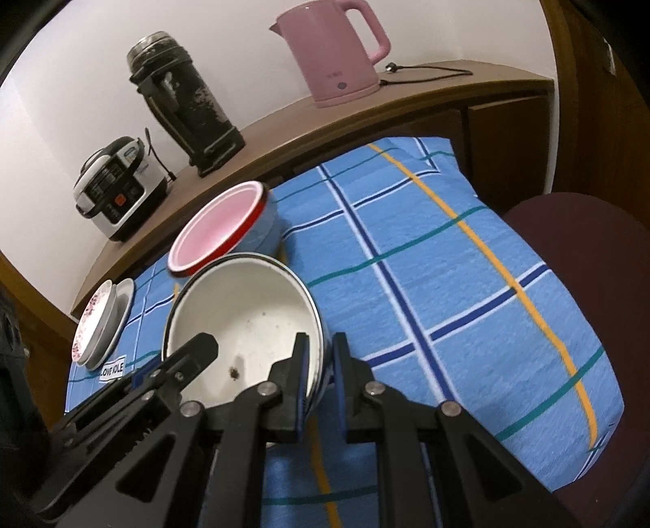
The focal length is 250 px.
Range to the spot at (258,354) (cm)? 16 cm
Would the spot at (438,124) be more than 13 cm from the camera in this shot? Yes
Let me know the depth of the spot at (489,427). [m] 0.09 m
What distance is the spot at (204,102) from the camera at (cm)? 33 cm
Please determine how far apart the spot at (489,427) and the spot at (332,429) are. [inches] 4 in
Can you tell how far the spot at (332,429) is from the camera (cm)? 13 cm
